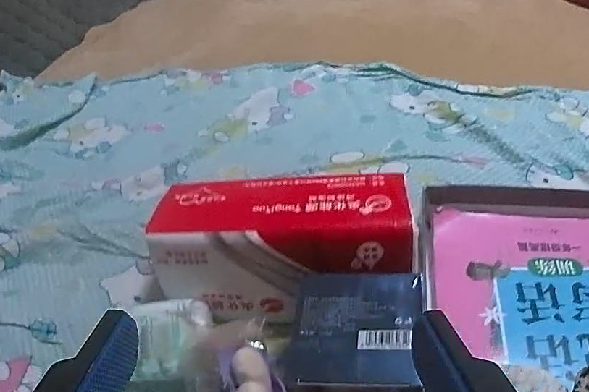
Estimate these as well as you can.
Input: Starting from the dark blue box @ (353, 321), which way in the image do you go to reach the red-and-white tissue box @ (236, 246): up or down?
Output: Up.
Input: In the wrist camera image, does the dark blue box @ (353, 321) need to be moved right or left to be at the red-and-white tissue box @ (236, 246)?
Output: Left.
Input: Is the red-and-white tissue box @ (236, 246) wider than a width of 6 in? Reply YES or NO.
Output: NO.
